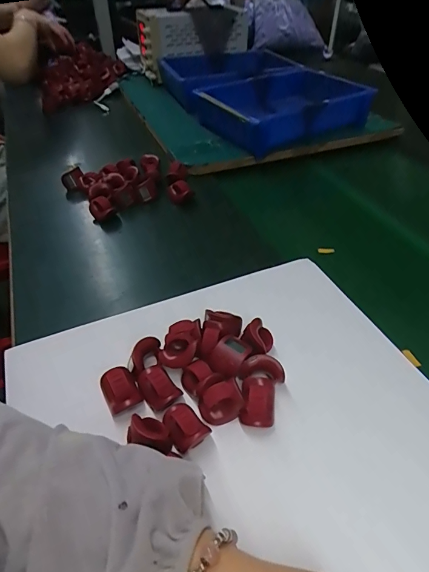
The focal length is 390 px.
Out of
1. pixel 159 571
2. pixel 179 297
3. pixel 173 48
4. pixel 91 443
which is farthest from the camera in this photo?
pixel 173 48

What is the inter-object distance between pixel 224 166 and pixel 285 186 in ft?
0.371

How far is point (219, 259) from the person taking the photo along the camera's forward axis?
55.4 centimetres

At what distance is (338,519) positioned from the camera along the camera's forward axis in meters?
0.540

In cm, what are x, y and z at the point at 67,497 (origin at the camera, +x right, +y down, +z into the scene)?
(-8.9, 12.8, 23.4)

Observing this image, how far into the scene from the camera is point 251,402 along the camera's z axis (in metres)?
0.323

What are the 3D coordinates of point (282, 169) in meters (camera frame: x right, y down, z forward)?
(0.121, -0.209, 0.693)

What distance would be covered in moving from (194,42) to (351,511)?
3.359 feet

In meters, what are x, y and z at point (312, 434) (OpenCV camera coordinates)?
(0.142, 0.217, 0.562)

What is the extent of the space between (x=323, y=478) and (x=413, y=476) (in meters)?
0.122

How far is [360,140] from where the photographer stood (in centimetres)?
76.0

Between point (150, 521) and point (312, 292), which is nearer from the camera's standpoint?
point (150, 521)

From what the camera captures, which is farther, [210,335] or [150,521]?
[210,335]

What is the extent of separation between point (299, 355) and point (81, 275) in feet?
1.036

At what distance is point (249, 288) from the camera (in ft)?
1.598

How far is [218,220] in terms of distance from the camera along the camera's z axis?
582mm

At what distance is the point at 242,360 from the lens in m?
0.352

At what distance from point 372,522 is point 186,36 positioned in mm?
1045

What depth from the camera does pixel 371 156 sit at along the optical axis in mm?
730

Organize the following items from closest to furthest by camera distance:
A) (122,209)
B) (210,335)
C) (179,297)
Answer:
(210,335), (179,297), (122,209)

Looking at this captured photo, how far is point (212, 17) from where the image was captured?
929 mm

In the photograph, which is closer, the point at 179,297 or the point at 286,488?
the point at 179,297

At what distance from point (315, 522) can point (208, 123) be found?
70.4 centimetres
